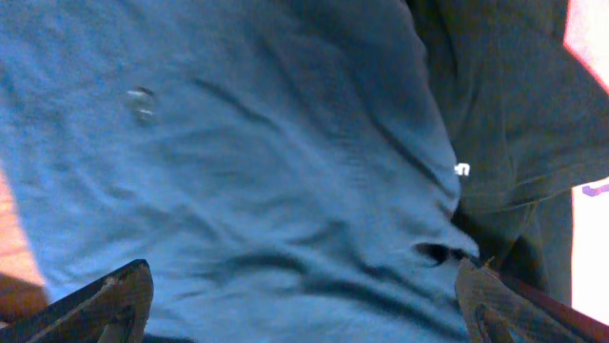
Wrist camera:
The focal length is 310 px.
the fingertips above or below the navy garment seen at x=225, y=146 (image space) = below
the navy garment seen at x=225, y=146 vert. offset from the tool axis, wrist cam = 0.004 metres up
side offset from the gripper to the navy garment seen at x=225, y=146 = 0.049 metres left
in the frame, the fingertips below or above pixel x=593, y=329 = above
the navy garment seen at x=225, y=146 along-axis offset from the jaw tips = 0.112 metres
